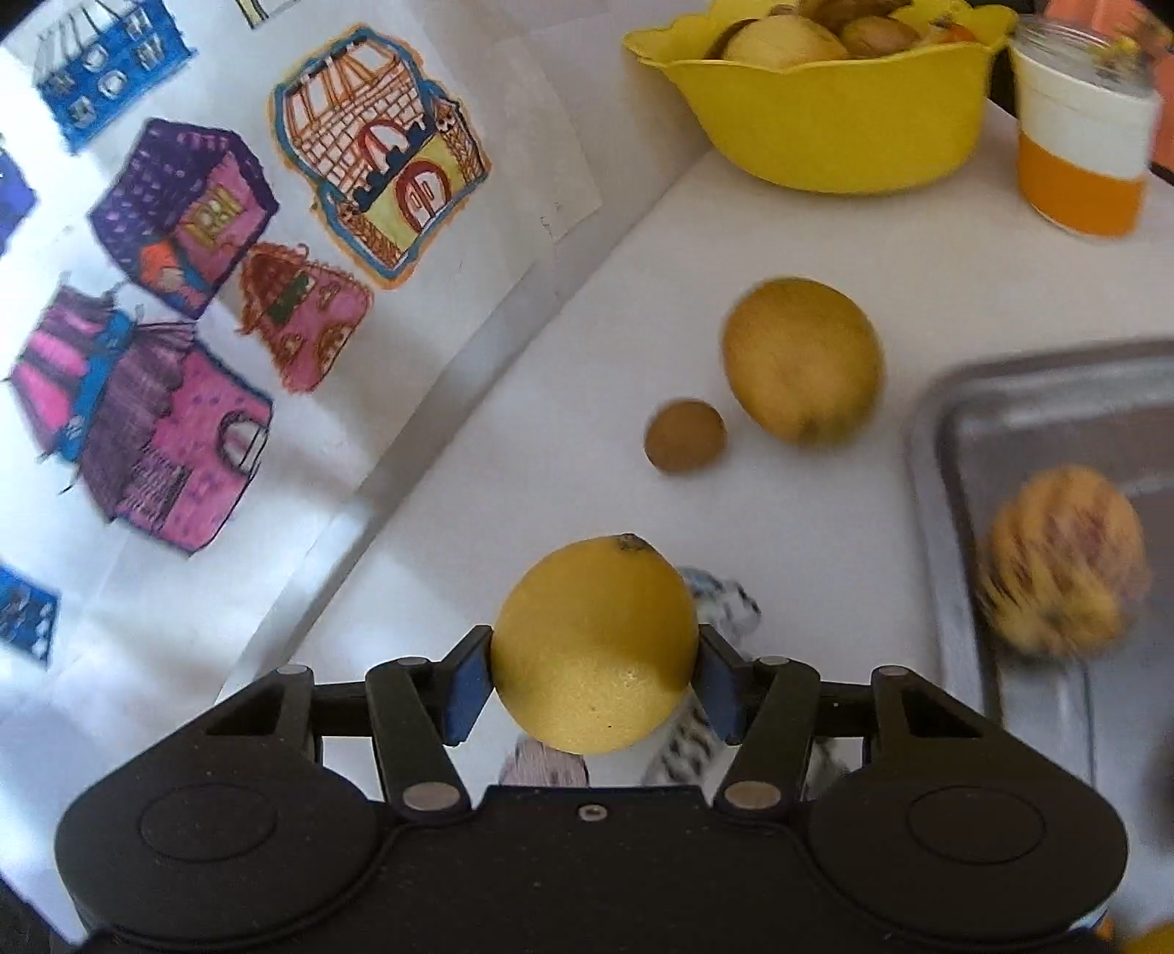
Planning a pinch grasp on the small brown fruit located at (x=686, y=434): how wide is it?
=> 2.9 cm
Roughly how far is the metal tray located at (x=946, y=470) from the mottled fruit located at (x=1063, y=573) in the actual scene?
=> 6.2 cm
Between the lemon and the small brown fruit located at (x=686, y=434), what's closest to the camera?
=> the lemon
